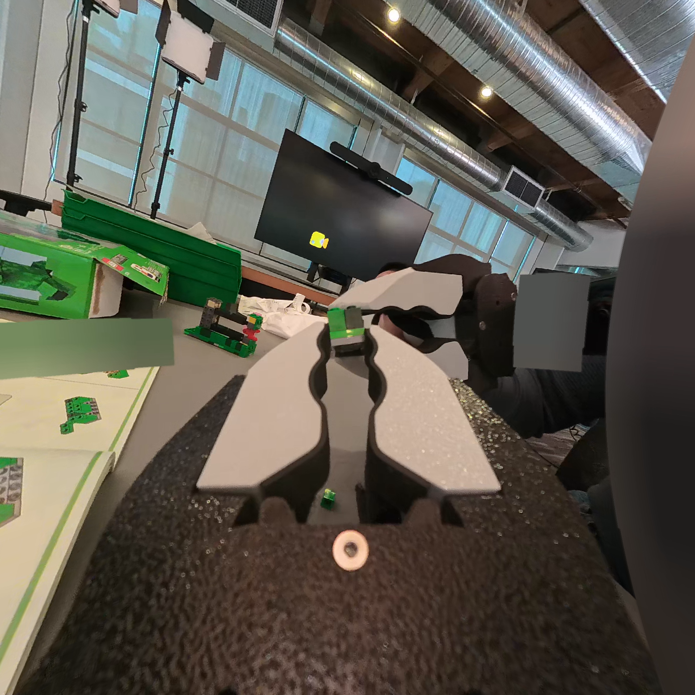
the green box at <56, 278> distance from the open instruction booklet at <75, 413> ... 20 cm.
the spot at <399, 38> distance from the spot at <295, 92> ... 137 cm.
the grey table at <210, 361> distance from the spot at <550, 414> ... 42 cm.
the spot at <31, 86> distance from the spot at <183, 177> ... 140 cm.
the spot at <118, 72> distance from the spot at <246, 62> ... 136 cm.
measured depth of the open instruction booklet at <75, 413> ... 20 cm.
